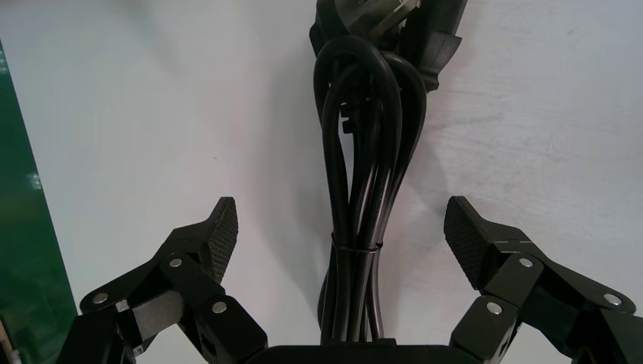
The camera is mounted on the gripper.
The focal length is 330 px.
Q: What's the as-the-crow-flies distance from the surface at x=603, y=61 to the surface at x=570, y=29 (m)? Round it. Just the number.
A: 0.02
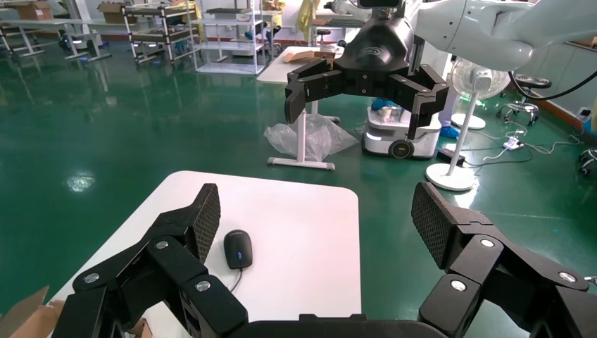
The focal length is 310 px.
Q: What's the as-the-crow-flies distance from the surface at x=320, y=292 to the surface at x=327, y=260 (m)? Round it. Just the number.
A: 0.08
